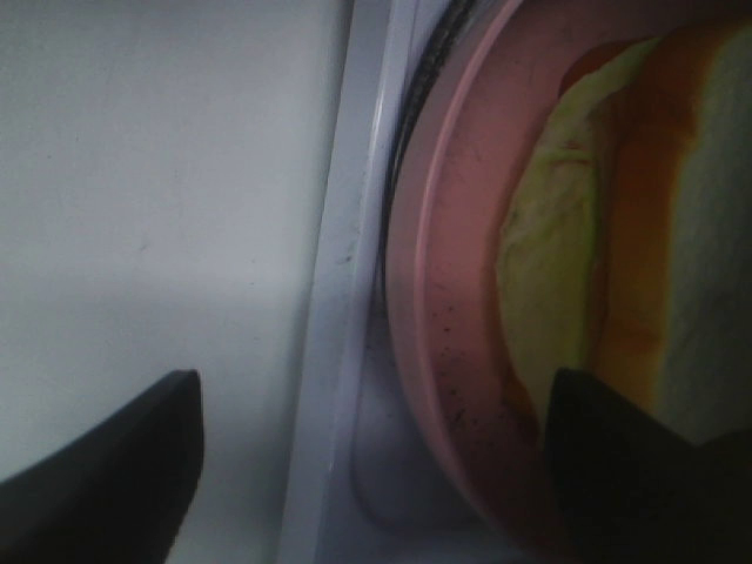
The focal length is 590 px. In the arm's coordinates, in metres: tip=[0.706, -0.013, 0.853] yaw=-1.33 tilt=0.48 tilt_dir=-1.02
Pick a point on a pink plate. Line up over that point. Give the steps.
Pink plate: at (491, 99)
Where the gripper would land: (234, 282)
Gap right in the picture ≈ 0.070 m
Gap up in the picture ≈ 0.066 m
Picture right, in the arm's axes = (cos(yaw), sin(yaw)) = (cos(-1.33), sin(-1.33)) = (0.238, -0.971)
Picture up, in the arm's axes = (-sin(yaw), cos(yaw)) = (0.971, 0.238)
Move = gap right × picture right + gap up × picture up = 0.070 × (0.238, -0.971) + 0.066 × (0.971, 0.238) = (0.081, -0.052) m
Target = tip + move = (0.706, -0.013) + (0.081, -0.052) = (0.787, -0.065) m
Distance to move = √(0.081² + (-0.052)²) = 0.096 m
Already lined up (within 0.02 m)? 0.096 ≥ 0.02, so no
